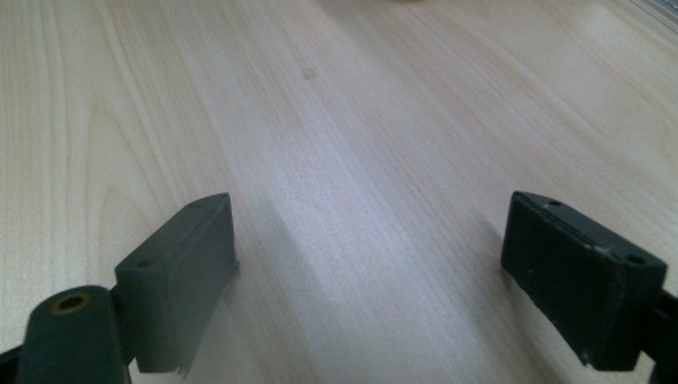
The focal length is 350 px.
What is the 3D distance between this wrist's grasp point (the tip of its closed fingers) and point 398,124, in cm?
3.7

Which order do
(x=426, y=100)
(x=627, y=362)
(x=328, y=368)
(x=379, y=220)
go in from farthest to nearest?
(x=426, y=100) → (x=379, y=220) → (x=328, y=368) → (x=627, y=362)

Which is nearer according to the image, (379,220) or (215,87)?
(379,220)

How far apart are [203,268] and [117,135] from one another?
0.280 feet

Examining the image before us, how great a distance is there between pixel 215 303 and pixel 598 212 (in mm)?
115

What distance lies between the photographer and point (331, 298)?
0.318 ft

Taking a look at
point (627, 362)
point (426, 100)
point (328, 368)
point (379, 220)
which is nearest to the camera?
point (627, 362)

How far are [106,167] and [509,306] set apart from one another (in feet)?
0.446

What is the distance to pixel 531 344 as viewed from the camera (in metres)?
0.090

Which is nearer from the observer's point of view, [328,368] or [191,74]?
[328,368]

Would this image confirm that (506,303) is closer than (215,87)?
Yes

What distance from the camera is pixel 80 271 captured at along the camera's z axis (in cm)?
10.2

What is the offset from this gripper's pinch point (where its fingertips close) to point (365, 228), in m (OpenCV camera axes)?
(-0.001, 0.005, -0.005)

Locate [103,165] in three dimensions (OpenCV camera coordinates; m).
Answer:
(-0.082, -0.009, 0.120)

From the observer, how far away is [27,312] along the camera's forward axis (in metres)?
0.096

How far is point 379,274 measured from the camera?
0.100 meters

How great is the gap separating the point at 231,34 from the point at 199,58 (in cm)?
1.9

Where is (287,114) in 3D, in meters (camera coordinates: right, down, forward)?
(-0.019, -0.029, 0.130)

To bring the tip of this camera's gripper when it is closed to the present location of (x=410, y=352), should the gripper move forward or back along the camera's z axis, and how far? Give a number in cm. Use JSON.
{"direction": "back", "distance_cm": 2.3}

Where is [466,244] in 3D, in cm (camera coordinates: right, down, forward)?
(3.8, 1.6, 10.4)

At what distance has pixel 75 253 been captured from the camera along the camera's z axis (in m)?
0.104

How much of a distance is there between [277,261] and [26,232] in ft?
0.264

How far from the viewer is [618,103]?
0.429 feet

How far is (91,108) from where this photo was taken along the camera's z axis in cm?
13.4

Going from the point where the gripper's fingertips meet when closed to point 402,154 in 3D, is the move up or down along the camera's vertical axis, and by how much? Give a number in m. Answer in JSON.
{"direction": "up", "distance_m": 0.019}

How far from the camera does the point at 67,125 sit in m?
0.129

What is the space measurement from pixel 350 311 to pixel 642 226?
0.093m
